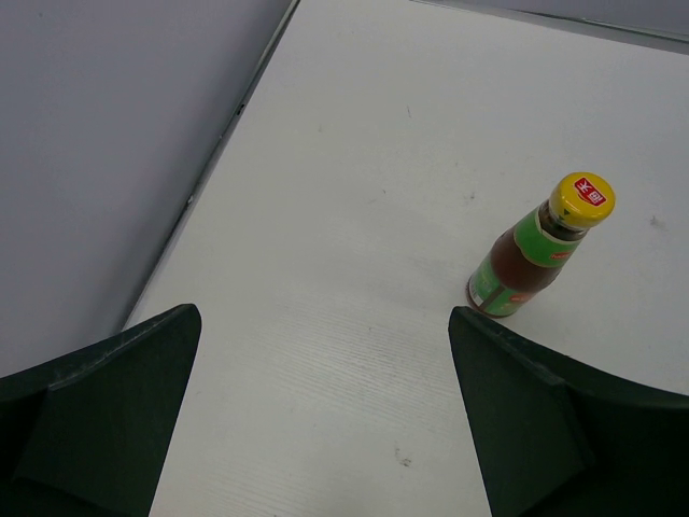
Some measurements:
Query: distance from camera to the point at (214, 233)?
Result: Approx. 17.6 inches
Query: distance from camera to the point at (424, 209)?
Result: Approx. 17.6 inches
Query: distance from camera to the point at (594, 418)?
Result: Approx. 2.6 inches
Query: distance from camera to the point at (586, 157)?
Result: Approx. 18.3 inches
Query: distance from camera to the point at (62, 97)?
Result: Approx. 12.7 inches
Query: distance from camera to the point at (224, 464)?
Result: Approx. 14.2 inches
